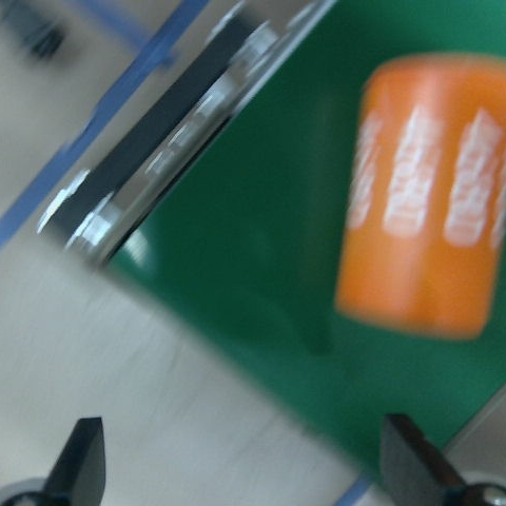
Tell me how much farther the gripper must advance to line up with the orange cylinder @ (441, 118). 0.7 cm.
Determine whether the orange cylinder is positioned to the right of the gripper in the frame. Reply YES or NO. YES.
